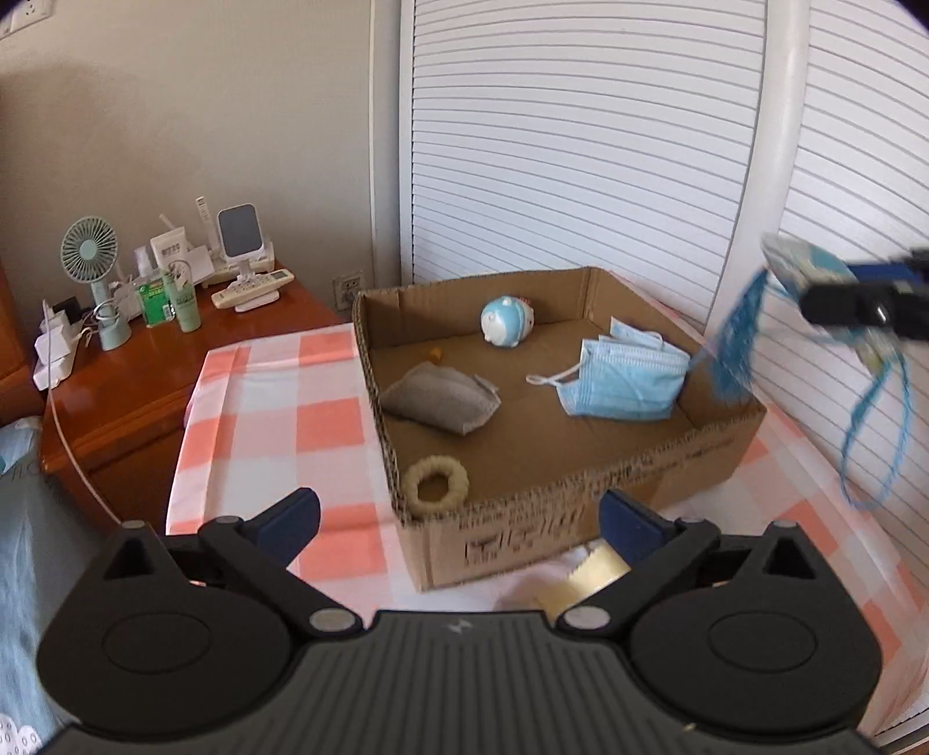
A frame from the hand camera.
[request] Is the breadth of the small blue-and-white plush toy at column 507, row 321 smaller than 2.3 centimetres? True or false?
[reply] false
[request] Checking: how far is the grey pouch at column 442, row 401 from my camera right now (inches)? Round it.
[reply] around 12 inches
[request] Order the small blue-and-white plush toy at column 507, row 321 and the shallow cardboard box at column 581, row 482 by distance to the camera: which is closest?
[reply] the shallow cardboard box
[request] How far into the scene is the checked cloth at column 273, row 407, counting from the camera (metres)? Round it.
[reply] around 0.36 metres
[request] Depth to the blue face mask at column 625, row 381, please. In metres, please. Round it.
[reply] around 0.32 metres
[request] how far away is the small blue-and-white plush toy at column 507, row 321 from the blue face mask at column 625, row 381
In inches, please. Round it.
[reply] around 5 inches
